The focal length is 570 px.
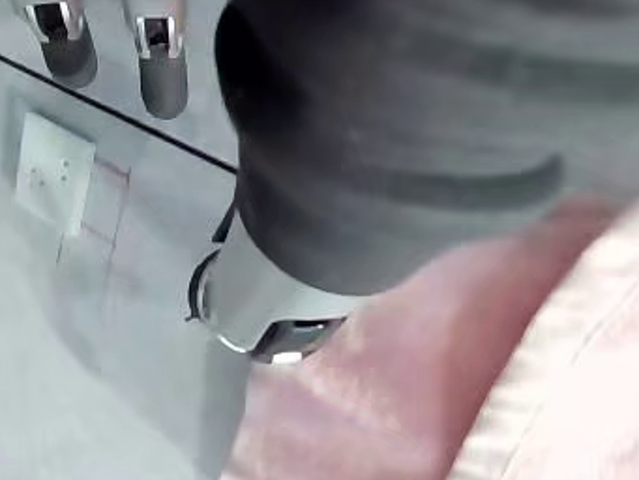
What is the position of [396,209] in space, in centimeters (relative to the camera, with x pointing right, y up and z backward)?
(1.2, 0.5, -9.0)

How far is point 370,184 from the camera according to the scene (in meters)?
0.086

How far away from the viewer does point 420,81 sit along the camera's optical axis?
0.219ft

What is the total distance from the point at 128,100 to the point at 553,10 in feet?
1.240

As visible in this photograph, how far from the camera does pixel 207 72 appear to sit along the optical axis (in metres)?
0.351

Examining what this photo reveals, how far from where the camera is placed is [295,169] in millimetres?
87

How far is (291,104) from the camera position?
0.075 meters

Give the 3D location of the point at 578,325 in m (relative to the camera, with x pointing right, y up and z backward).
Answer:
(0.083, -0.027, -0.204)

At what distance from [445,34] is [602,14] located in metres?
0.015

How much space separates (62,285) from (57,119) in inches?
5.58

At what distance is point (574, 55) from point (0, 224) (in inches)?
21.10

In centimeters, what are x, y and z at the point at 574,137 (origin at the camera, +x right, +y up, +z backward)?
(3.3, 1.4, -7.9)

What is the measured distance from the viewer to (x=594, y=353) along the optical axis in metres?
0.204

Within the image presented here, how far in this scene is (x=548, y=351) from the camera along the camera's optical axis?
211mm

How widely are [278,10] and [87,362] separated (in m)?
0.458

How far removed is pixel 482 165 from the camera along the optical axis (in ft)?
0.270

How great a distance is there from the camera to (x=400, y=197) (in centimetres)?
8.8
